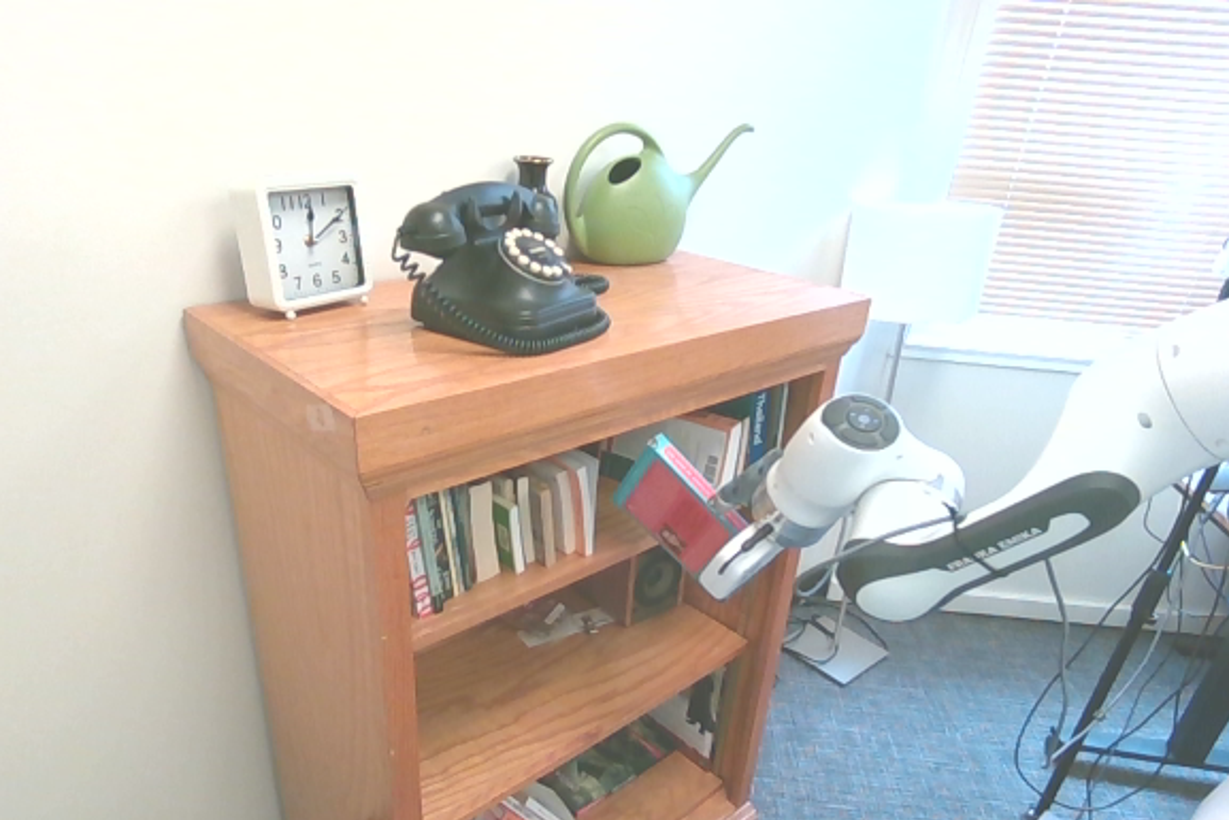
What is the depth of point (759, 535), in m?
0.890
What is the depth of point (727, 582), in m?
0.906
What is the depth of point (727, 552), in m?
0.897
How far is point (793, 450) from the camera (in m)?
0.823
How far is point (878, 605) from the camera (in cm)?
77.4
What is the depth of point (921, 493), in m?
0.790
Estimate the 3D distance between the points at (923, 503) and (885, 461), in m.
0.053
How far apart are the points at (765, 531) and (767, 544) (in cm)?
2.0
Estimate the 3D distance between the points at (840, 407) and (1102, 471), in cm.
22.1
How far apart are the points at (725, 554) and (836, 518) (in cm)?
11.7
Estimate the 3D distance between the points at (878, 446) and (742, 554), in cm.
18.0
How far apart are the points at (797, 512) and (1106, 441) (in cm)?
28.1
